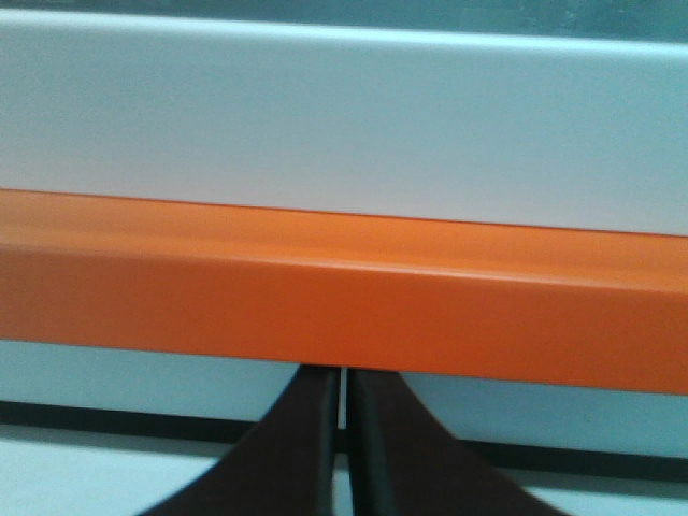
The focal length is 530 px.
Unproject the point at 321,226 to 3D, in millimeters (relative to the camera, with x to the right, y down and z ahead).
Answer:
(-5, -3, 110)

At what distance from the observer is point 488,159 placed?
4.21 inches

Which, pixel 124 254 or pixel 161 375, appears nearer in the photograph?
pixel 124 254

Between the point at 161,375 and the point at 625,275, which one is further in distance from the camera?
the point at 161,375

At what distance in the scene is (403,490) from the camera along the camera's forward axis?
2.51 inches

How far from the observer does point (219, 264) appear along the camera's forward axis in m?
0.10

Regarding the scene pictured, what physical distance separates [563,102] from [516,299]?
3.8 centimetres

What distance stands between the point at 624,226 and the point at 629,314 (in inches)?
0.98

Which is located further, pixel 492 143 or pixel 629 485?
pixel 629 485

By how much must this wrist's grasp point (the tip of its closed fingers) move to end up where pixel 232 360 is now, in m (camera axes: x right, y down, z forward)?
(-0.032, 0.003, 0.025)

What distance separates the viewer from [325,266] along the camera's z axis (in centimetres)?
9.6

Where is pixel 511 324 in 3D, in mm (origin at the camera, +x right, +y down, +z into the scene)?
(29, 15, 95)

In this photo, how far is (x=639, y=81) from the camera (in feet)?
0.32

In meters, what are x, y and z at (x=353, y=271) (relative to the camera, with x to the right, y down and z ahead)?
(0.001, 0.005, 0.096)

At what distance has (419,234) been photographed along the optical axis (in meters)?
0.11

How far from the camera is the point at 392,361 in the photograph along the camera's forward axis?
98 millimetres

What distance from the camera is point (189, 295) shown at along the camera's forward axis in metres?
0.10

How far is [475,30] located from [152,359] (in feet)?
0.39

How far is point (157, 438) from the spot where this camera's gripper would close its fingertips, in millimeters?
65

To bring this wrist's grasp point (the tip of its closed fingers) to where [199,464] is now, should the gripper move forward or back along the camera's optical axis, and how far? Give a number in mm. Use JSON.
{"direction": "forward", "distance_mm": 29}

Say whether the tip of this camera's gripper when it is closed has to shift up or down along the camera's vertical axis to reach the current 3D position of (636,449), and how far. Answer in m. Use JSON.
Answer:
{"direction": "down", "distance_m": 0.027}

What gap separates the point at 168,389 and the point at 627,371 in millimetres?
114

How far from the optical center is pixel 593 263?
0.328 ft

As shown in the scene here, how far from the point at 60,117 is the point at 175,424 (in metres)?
0.09

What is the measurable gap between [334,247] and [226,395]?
0.229ft
